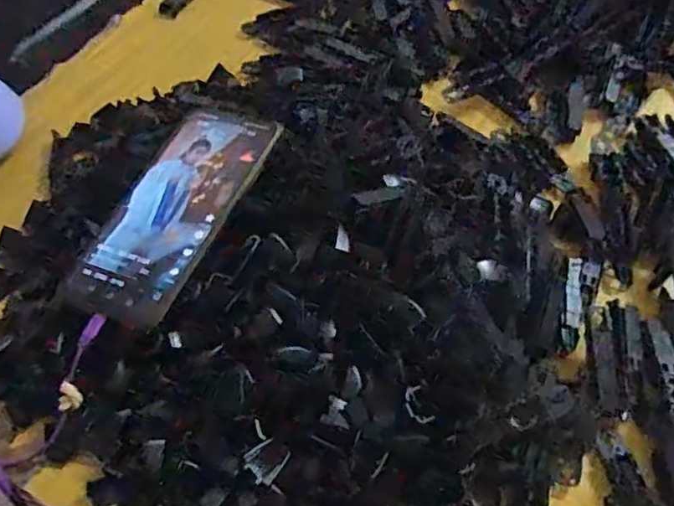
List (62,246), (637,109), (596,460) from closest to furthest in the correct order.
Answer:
(596,460)
(62,246)
(637,109)

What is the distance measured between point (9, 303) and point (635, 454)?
38.1 centimetres

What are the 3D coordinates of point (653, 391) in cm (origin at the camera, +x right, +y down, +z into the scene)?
(17.3, 7.6, 33.7)

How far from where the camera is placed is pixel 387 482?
0.318 meters

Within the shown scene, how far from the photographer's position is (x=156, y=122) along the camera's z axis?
467 mm

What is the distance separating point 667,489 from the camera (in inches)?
12.32

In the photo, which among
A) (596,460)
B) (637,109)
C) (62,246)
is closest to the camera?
(596,460)

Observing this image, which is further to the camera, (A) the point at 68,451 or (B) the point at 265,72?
(B) the point at 265,72

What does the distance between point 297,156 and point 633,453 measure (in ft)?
0.862

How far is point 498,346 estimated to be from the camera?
34.5 centimetres

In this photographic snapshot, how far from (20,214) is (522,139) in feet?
1.208

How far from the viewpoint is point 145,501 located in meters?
0.325

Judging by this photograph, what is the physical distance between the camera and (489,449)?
32.0cm

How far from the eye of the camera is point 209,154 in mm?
420

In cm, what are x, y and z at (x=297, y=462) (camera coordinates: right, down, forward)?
(-2.0, 10.9, 32.3)

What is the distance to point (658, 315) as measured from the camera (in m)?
0.362

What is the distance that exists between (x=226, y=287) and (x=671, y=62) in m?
0.388

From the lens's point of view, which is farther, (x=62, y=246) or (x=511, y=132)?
(x=511, y=132)

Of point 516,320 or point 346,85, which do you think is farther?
point 346,85

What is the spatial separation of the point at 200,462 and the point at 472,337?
0.527 ft

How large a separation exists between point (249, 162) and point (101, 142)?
5.24 inches

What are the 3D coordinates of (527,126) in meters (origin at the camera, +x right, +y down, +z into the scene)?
(0.144, -0.096, 0.471)

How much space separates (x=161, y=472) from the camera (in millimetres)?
330
